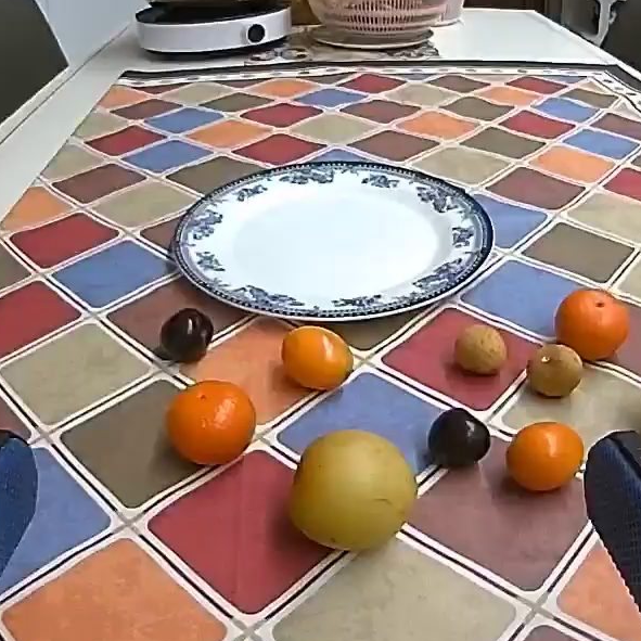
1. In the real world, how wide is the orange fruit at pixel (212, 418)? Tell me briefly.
About 0.040 meters, judging by the image.
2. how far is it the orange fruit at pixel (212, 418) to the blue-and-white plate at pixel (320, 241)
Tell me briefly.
~0.208 meters
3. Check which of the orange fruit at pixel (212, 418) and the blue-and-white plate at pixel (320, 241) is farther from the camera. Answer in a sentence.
I think the blue-and-white plate.
